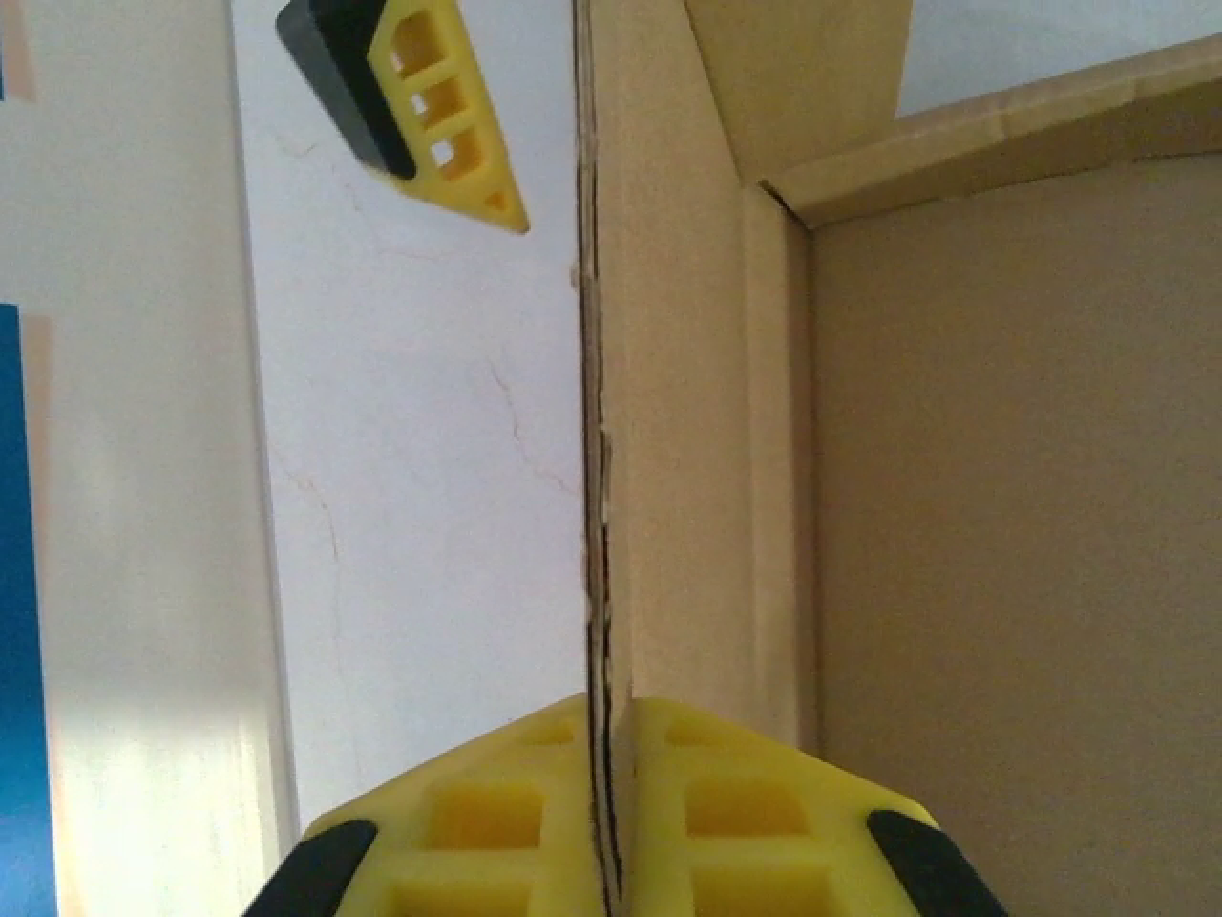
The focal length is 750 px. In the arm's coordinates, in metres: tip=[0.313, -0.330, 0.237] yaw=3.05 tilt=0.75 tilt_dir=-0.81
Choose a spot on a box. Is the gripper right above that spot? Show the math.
Box: at (905, 358)
Spot straight below the gripper: (966, 561)
Gap right in the picture ≈ -0.019 m
Gap up in the picture ≈ 0.072 m
Picture right, in the arm's axes = (cos(yaw), sin(yaw)) = (cos(3.05), sin(3.05)) = (-0.996, 0.091)
Picture up, in the arm's axes = (-sin(yaw), cos(yaw)) = (-0.091, -0.996)
Move = gap right × picture right + gap up × picture up = -0.019 × (-0.996, 0.091) + 0.072 × (-0.091, -0.996) = (0.012, -0.073) m
Target = tip + move = (0.313, -0.330) + (0.012, -0.073) = (0.325, -0.403) m
Length of the move = √(0.012² + (-0.073)²) = 0.074 m
Lined up (within 0.02 m)? 0.074 ≥ 0.02, so no
